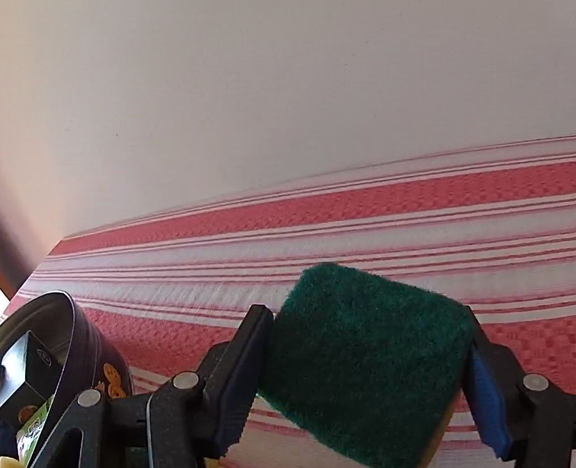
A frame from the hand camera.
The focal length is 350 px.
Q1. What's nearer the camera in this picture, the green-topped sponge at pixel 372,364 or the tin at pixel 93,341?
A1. green-topped sponge

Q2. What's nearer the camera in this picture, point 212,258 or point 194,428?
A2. point 194,428

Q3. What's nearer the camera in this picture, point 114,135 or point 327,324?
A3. point 327,324

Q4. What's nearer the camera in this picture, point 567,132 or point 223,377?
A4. point 223,377

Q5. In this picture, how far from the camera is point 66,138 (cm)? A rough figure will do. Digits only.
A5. 51

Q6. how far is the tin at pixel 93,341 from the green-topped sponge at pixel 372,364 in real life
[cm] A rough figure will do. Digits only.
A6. 22

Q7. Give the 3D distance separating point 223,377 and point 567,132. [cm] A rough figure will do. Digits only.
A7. 38

